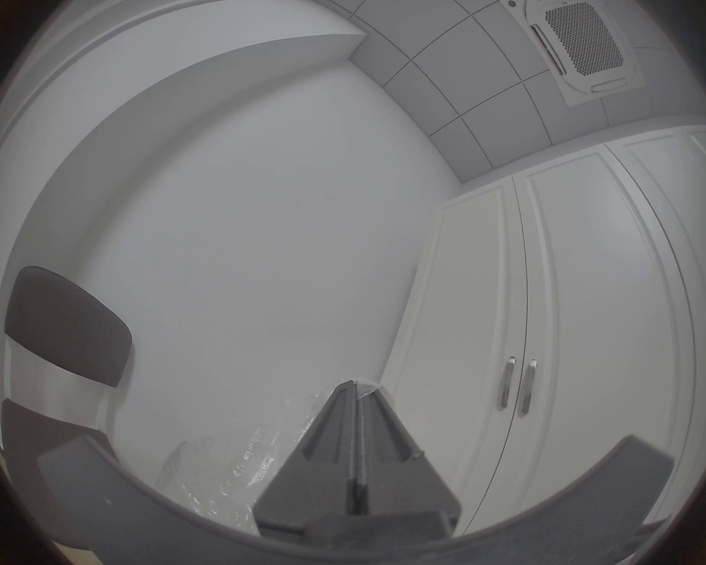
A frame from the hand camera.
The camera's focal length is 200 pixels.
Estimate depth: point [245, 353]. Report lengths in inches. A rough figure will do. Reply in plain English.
The z-distance from the camera to point [245, 353] is 22 inches.
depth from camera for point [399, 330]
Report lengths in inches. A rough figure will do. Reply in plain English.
Point [399, 330] appears at a camera distance of 26 inches.
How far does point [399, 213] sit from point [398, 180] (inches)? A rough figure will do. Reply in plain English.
The straight-line distance between point [398, 180] and point [399, 213] is 9 inches.
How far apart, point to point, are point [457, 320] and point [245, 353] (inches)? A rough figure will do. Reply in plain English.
Point [457, 320] and point [245, 353] sit about 26 inches from each other.
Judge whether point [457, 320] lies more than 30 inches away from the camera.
No.
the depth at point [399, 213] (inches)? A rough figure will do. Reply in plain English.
The distance between the lens and point [399, 213] is 43 inches.
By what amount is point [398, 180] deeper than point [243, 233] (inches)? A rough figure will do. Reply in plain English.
How much farther point [398, 180] is than point [243, 233] from the camera: 20 inches.
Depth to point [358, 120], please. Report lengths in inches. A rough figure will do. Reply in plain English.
Point [358, 120] is at a depth of 40 inches.
